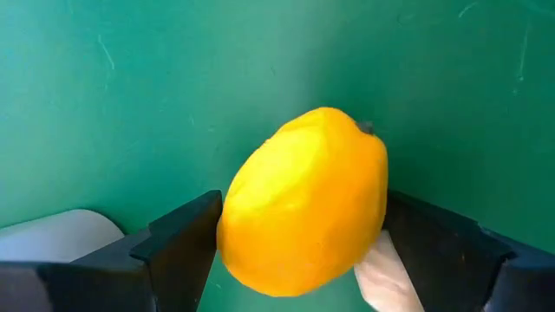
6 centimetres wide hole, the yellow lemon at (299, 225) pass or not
yes
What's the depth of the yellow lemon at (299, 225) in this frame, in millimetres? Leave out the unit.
82
